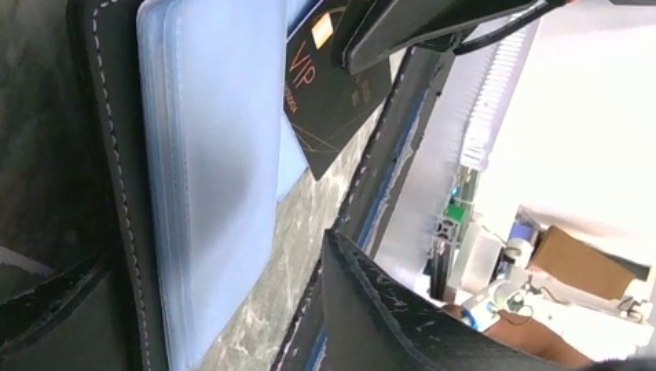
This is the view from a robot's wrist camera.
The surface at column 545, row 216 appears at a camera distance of 242 cm.
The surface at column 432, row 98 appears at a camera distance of 46 cm.
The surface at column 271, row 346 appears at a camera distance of 29 cm.
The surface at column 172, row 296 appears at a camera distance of 14 cm.
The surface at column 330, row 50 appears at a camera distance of 20 cm.
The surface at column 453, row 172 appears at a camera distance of 83 cm.
